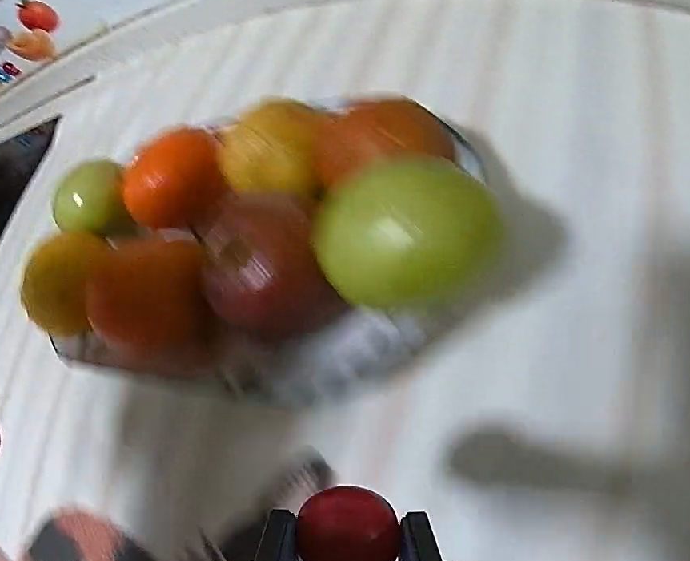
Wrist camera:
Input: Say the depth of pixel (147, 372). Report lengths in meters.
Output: 0.228
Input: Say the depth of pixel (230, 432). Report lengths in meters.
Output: 0.224
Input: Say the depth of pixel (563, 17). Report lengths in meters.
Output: 0.267
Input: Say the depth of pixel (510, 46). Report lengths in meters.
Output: 0.269
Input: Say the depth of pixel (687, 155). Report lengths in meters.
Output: 0.198
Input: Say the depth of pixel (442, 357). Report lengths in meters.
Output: 0.201
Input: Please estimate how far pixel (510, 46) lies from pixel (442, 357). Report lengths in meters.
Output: 0.201
